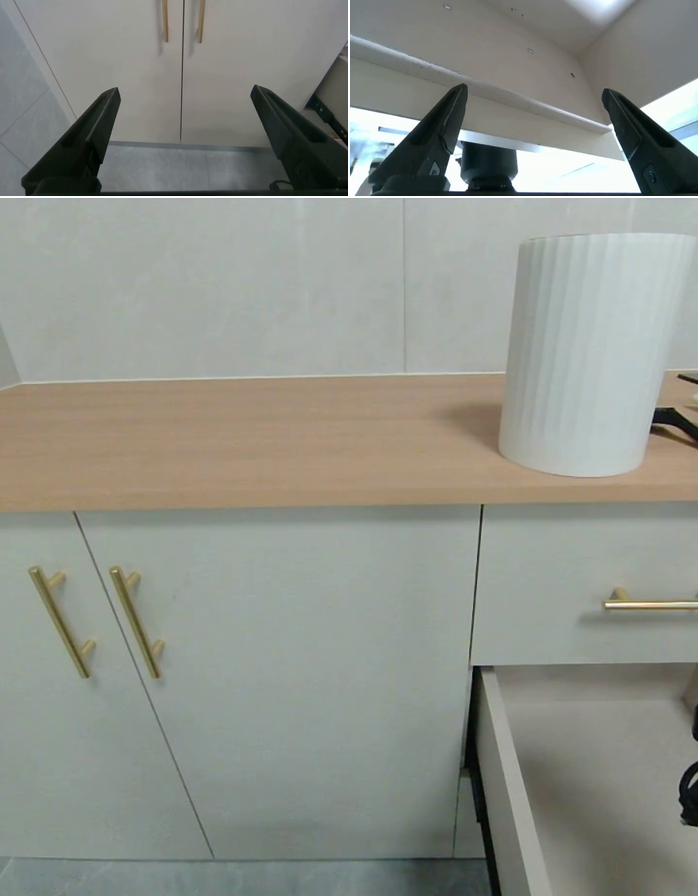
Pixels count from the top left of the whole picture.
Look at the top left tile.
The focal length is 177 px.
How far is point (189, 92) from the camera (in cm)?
55.9
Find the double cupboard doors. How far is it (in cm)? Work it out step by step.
Position in the image: (245, 82)
Edge pixels: (53, 73), (324, 73)
Span in pixels = 324 - 53 = 271 px
Real span: about 80.2 cm
Distance = focal length * real span / span in pixels = 177 * 80.2 / 271 = 52.4 cm
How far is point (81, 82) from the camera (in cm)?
54.9
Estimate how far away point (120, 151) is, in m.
0.820
